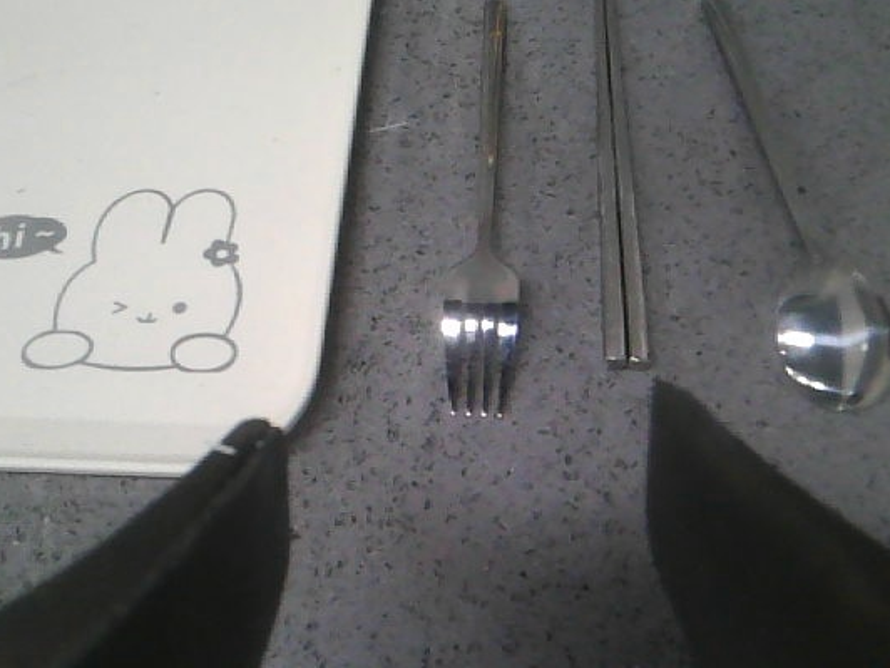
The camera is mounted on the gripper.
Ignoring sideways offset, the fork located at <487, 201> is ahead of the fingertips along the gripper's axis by 18 centimeters.
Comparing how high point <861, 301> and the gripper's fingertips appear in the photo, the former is higher.
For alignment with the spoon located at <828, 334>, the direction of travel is right.
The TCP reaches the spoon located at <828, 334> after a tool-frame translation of 11 centimeters to the right, 5 centimeters down and 14 centimeters forward.
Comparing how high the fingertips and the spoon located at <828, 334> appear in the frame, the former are lower.
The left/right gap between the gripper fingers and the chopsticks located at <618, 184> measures 5 centimeters to the right.
